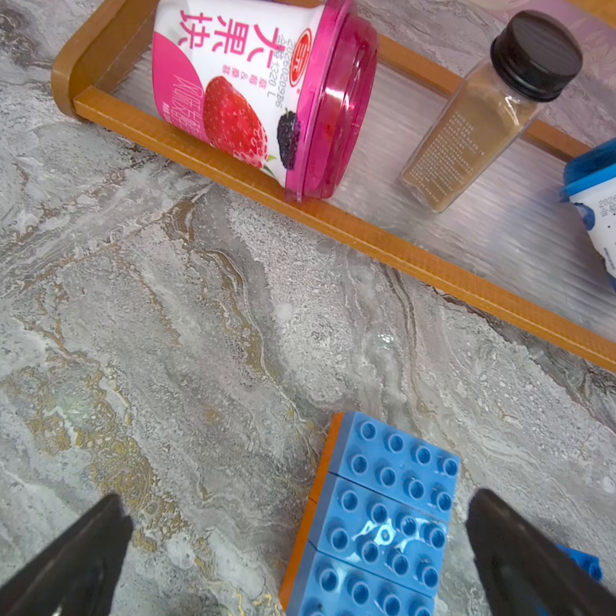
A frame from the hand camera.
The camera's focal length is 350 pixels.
If this image were displayed mirrored, would the spice bottle at pixel <531, 64> show up on the left or right half?
A. left
B. right
A.

To slide the spice bottle at pixel <531, 64> away from the blue slab at pixel <340, 595>, which way do I push it, left or right, from the camera's view?
A. left
B. right
B.

Picture a shutter sliding up over the image from the bottom. Which gets covered first: the spice bottle at pixel <531, 64> or the blue slab at pixel <340, 595>?
A. the spice bottle
B. the blue slab
B.

